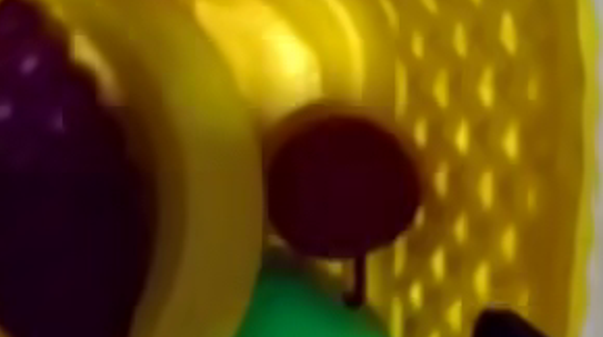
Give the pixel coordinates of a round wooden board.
This image doesn't seem to have a round wooden board in it.
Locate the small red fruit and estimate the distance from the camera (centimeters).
(348, 179), 24.1 centimetres
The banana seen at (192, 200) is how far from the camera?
22.5 centimetres.
